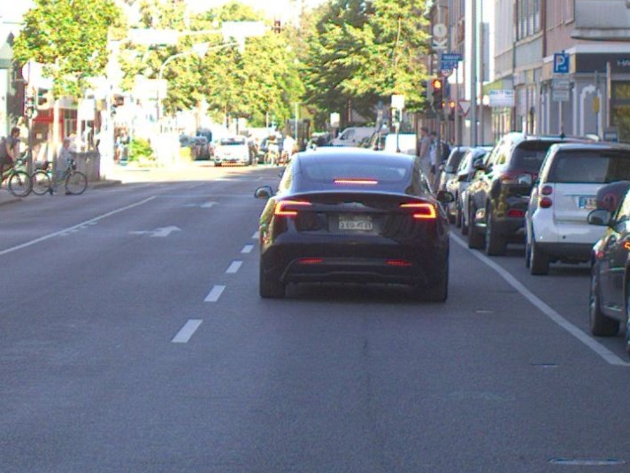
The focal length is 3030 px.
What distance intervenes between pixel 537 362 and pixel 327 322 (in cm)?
405

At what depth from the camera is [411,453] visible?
14513 millimetres

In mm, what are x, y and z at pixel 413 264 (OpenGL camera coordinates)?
(930, -263, -28524)

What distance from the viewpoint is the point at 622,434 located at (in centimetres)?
1571

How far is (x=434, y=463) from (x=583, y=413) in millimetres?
3012

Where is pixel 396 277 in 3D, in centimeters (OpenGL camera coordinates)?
(84, -42, -3119)

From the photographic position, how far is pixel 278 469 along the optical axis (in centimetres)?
1354

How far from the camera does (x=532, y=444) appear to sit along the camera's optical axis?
1513 cm

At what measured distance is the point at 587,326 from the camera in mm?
24814

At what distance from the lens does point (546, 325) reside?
24.8 m

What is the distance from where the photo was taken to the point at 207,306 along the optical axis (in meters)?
26.1

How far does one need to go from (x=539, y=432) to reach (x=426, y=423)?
0.69m

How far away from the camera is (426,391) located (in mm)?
18037

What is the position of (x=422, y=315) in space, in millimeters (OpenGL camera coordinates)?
(902, -665, -25546)

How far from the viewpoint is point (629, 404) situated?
57.4ft
